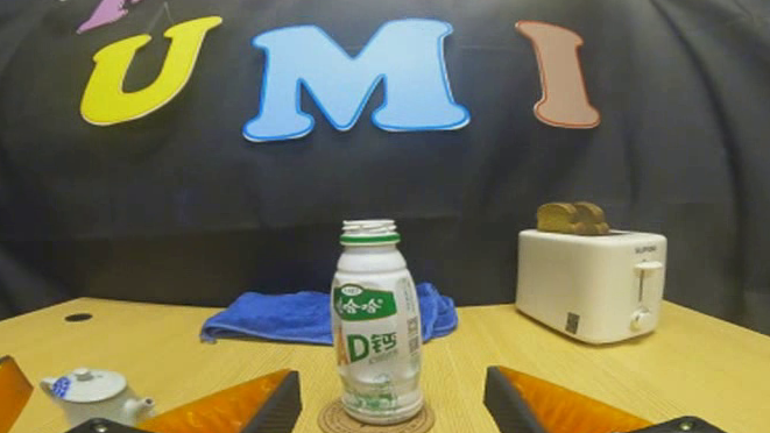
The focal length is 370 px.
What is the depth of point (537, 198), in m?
0.648
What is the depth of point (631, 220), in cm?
66.2
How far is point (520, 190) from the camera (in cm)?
64.3
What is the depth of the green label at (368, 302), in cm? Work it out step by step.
Physical span: about 4.3 cm
Opposite edges: (333, 302), (394, 302)
Span in the image = 394 - 333 = 61 px
Depth = focal length * physical span / span in the image = 370 * 4.3 / 61 = 26.1 cm
